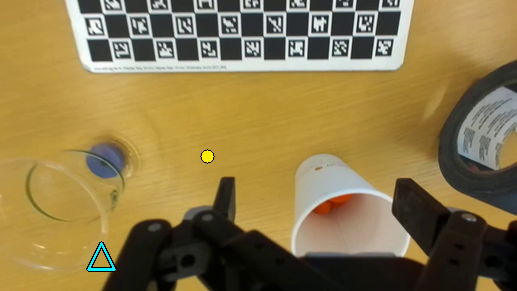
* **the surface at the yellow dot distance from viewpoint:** 317 mm
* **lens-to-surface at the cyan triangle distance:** 365 mm
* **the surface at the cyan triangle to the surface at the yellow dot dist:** 193 mm
